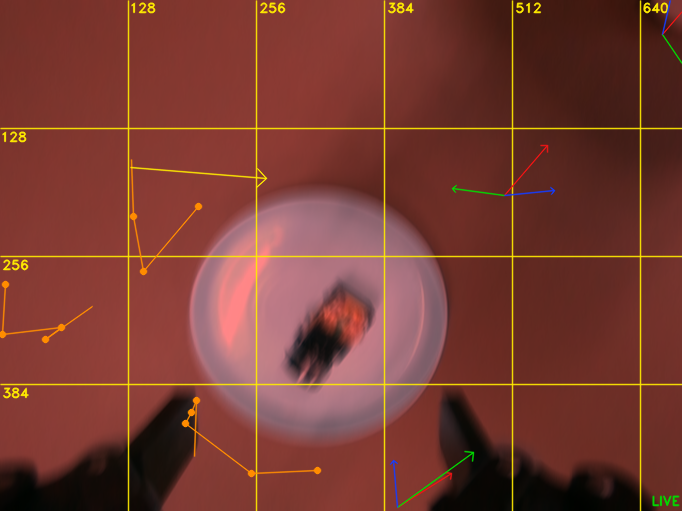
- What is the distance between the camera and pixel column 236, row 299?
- 0.303 meters
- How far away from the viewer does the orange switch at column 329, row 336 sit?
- 0.286 meters
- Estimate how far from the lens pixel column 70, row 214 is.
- 0.297 meters
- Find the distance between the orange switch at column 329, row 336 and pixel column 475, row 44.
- 0.227 meters
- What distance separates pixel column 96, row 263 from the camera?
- 0.304 meters
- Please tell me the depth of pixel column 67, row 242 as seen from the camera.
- 0.301 meters
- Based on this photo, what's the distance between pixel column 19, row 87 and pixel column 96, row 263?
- 0.129 meters
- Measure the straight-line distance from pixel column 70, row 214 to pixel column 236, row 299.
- 0.135 meters
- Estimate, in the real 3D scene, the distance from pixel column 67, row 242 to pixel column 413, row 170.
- 0.259 meters
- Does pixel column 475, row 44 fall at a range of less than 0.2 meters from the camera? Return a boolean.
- False
